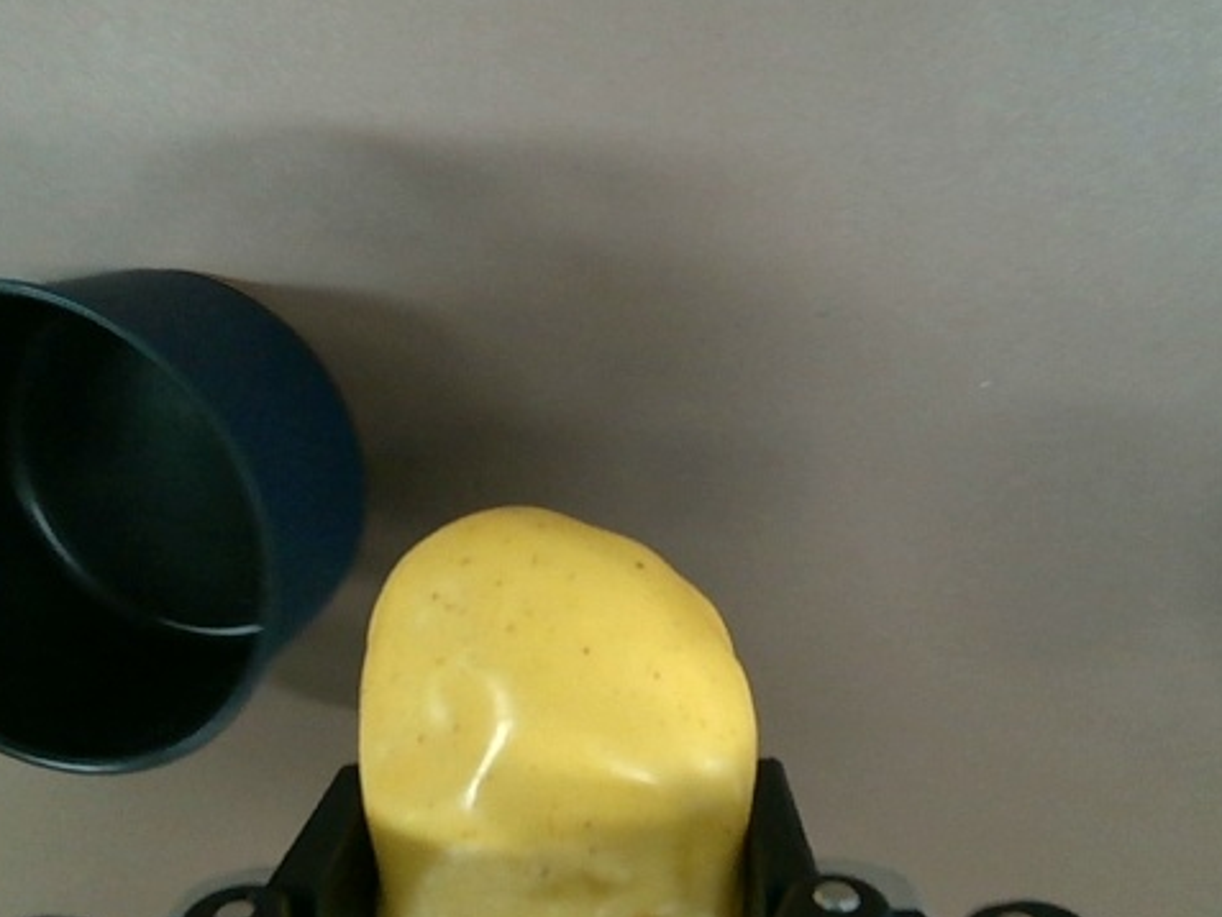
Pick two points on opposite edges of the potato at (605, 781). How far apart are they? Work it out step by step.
Physical size ≈ 5.2 cm
Edge pixels: (362, 781), (754, 781)
Apparent size = 754 - 362 = 392 px
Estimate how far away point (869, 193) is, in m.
0.32
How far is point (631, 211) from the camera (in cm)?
33.6
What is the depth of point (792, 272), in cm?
33.2
